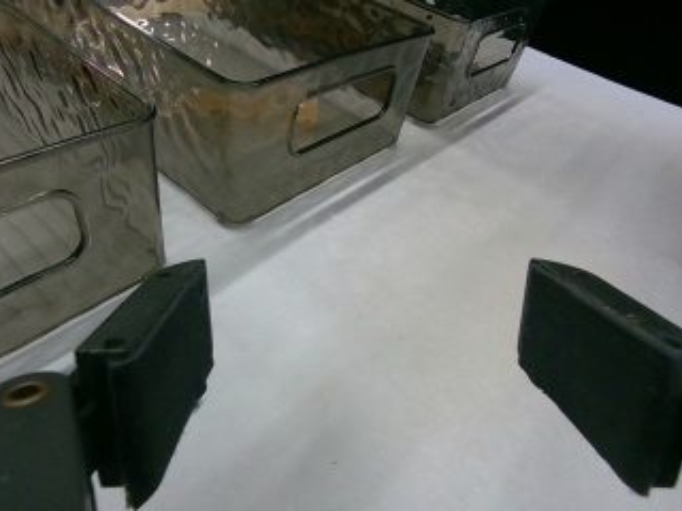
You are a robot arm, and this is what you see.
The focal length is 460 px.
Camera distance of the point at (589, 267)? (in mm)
263mm

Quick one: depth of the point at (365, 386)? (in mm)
183mm

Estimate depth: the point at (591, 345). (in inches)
3.2in

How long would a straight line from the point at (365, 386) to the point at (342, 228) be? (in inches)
3.6in

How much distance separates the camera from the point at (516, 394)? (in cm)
19.3cm

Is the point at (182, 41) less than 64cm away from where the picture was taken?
Yes

